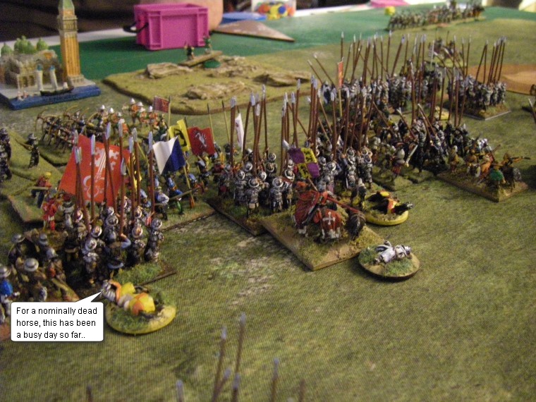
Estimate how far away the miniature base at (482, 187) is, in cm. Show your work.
Opposite edges: (436, 176), (528, 188)
Physical size ≈ 5.1 cm
Size in pixels = √((528 − 436)² + (188 − 176)²) = 93 px
Focal length ≈ 590 px
Depth = focal length × physical size ÷ size in pixels = 590 × 5.1 ÷ 93 = 32.4 cm
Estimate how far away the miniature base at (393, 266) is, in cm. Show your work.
Opposite edges: (357, 258), (419, 269)
Physical size ≈ 2.7 cm
Size in pixels = √((419 − 357)² + (269 − 258)²) = 63 px
Depth = focal length × physical size ÷ size in pixels = 590 × 2.7 ÷ 63 = 25.3 cm
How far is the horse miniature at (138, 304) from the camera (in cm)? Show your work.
Opposite edges: (104, 307), (176, 307)
Physical size ≈ 2.6 cm
Size in pixels = 176 − 104 = 72 px
Depth = focal length × physical size ÷ size in pixels = 590 × 2.6 ÷ 72 = 21.3 cm
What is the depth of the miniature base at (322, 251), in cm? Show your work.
Opposite edges: (260, 219), (381, 242)
Physical size ≈ 5.7 cm
Size in pixels = √((381 − 260)² + (242 − 219)²) = 123 px
Depth = focal length × physical size ÷ size in pixels = 590 × 5.7 ÷ 123 = 27.3 cm
